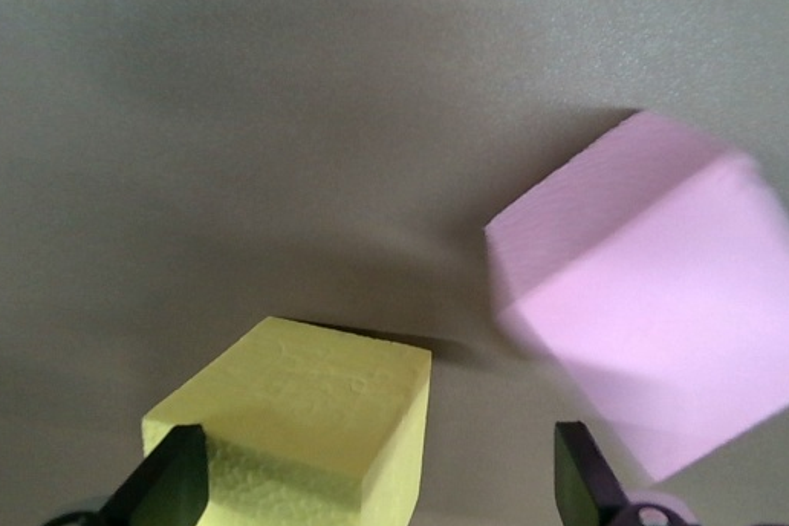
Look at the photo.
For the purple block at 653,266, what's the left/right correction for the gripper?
Right 6 centimeters
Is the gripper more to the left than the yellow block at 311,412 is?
No
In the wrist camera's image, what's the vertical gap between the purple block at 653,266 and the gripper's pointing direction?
Up 5 centimeters
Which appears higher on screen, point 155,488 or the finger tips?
The finger tips
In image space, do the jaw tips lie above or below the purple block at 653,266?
Below
